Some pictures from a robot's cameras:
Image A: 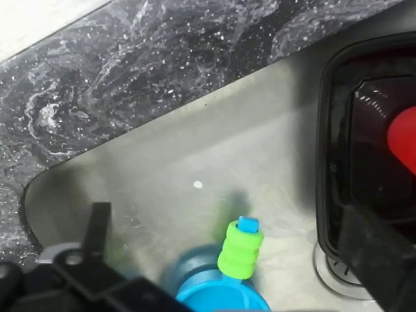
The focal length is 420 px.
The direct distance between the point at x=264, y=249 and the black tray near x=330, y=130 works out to 157 mm.
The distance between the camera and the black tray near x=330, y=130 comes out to 444 mm.
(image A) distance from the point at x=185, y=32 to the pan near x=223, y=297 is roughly 321 mm
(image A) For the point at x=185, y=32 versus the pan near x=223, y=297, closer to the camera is the point at x=185, y=32.
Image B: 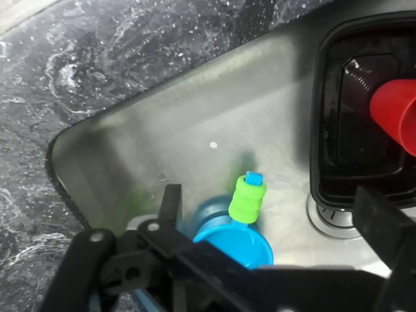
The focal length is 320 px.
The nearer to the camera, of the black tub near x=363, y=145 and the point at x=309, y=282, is the point at x=309, y=282.
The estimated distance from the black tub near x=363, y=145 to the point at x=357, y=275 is 355 mm.
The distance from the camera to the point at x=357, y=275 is 93 mm.
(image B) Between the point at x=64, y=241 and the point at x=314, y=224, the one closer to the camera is the point at x=64, y=241.
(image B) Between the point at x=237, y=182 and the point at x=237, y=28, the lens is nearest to the point at x=237, y=28.
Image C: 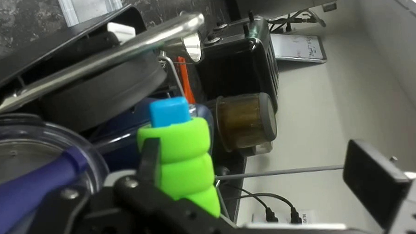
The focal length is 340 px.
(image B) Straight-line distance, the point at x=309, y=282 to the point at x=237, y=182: 329 mm.
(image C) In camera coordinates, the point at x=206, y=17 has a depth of 1176 mm.
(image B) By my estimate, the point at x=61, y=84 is 255 mm from the camera.
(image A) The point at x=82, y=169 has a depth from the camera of 455 mm.
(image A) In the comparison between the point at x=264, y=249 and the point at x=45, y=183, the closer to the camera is the point at x=45, y=183.
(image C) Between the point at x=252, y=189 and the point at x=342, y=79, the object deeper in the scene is the point at x=342, y=79.
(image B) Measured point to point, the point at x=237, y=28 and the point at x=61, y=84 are 145 mm apart.
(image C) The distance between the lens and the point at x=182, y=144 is 165 mm.
